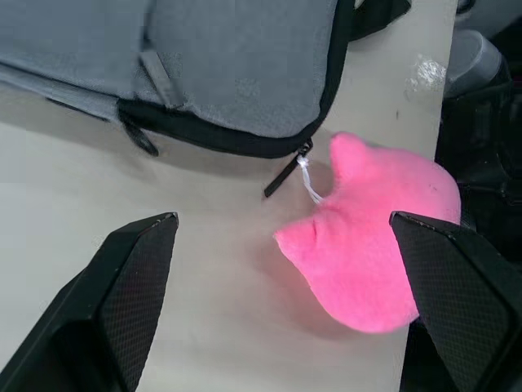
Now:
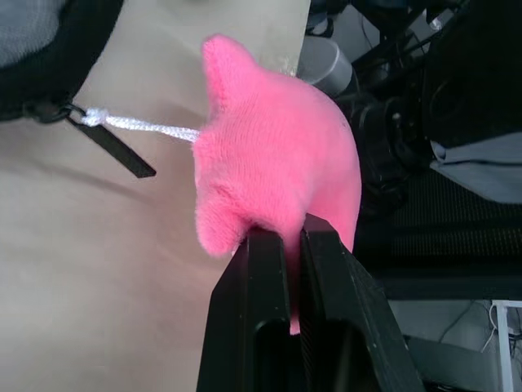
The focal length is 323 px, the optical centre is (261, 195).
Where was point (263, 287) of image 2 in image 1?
on the gripper
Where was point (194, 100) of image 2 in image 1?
[378, 128]
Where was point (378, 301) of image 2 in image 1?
on the gripper
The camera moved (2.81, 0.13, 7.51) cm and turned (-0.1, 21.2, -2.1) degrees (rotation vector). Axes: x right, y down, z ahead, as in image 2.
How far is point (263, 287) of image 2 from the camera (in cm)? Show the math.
Same point in image 1: it moves with the camera, so can't triangulate
Estimated depth: about 6.2 cm
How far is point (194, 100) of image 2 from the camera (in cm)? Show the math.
Same point in image 1: (378, 128)
Lens distortion: small
With the camera's turn undone = (378, 128) rotated by (0.1, -21.2, 2.1) degrees = (256, 133)
Disparity in x = 256 - 194 = 62 px
Pixels from centre = 256 - 261 = -5 px
Depth = (focal length * move right - pixels from centre * move ahead) / disparity = (323 * 2.81 - (-5) * 7.51) / 62 = (907.63 - (-37.55)) / 62 = 945.18 / 62 = 15.2 cm
